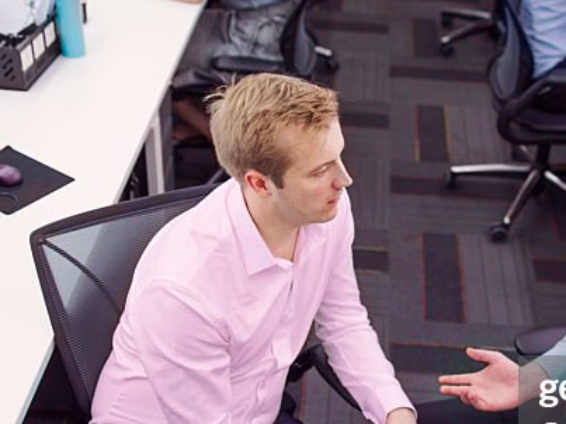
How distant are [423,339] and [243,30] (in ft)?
4.02

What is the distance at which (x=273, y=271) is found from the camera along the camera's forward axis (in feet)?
5.27

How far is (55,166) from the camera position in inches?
86.9

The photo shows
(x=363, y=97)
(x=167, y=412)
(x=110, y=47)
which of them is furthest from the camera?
(x=363, y=97)

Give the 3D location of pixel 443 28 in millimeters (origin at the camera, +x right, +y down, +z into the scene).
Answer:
(839, -954, 4661)

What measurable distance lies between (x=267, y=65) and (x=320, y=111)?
62.1 inches

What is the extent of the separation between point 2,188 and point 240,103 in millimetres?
795

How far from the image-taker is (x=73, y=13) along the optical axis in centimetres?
264

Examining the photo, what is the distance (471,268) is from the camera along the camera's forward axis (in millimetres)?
3075

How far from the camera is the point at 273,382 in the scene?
1740 millimetres

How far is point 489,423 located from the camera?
1823mm

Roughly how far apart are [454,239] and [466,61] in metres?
1.49

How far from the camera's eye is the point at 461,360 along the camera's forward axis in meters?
2.70

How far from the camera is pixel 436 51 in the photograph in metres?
4.47

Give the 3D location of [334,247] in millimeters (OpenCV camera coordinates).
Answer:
(104, 71, 1755)

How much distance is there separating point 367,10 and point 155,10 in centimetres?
207

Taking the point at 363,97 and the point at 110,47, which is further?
the point at 363,97

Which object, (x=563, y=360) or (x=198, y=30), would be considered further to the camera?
(x=198, y=30)

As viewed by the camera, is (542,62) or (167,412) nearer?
(167,412)

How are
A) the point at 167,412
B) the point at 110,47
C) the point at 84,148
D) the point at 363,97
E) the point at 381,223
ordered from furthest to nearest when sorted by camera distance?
the point at 363,97
the point at 381,223
the point at 110,47
the point at 84,148
the point at 167,412

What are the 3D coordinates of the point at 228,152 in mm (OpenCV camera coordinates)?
(-91, -102, 1575)

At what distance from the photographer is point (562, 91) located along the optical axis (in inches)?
113

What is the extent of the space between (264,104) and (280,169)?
4.4 inches
